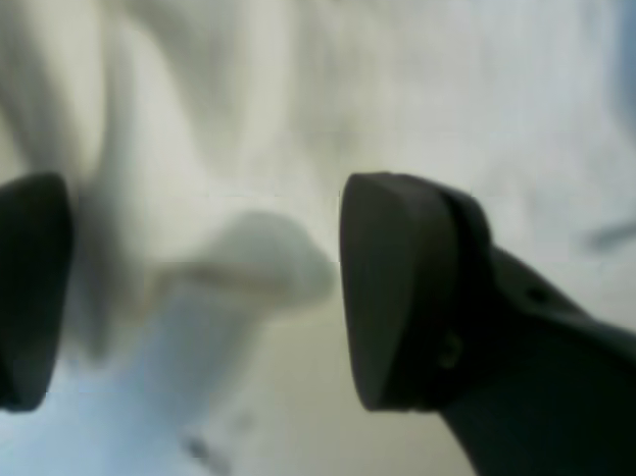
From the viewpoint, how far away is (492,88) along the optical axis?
165mm

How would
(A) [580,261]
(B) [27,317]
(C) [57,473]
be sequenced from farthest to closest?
1. (A) [580,261]
2. (C) [57,473]
3. (B) [27,317]

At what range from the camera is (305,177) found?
0.14 metres

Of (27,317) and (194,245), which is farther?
(194,245)

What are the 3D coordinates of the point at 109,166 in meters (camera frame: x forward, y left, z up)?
(0.125, 0.049, 0.017)

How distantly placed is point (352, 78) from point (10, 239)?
0.321 ft

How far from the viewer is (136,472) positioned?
4.92 inches

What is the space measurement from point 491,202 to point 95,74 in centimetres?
11.0

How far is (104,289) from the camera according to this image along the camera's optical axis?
0.12m

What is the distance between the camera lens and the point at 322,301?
14.3cm

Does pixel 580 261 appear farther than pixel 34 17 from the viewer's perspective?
Yes

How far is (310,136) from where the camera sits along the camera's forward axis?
0.14 meters

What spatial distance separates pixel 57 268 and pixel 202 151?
49 millimetres

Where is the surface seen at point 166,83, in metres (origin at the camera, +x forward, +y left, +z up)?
(0.131, 0.037, 0.038)

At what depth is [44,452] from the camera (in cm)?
11.7

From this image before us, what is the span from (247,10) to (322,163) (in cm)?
4.3

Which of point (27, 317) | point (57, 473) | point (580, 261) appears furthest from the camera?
point (580, 261)

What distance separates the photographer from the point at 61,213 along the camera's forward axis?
104 millimetres

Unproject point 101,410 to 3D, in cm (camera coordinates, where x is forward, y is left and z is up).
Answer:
(12.2, 5.0, -4.0)

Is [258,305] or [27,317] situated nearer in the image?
[27,317]

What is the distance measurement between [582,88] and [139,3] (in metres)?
0.13

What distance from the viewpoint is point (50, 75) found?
0.12 meters

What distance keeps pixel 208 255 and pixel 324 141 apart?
4.2cm
